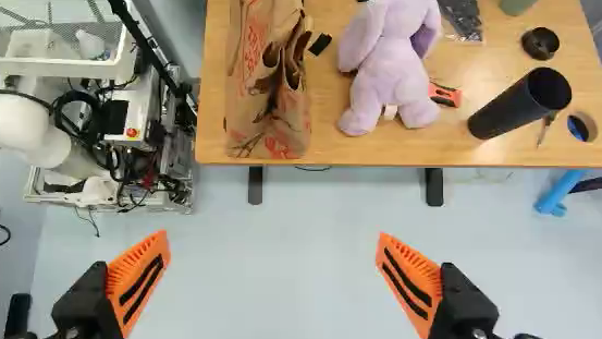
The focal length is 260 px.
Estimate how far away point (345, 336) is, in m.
1.140
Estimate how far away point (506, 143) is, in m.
0.605
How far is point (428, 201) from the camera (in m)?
1.246
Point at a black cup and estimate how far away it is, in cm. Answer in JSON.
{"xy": [541, 93], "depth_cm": 49.3}
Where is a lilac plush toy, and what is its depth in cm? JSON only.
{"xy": [394, 31], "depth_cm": 51.3}
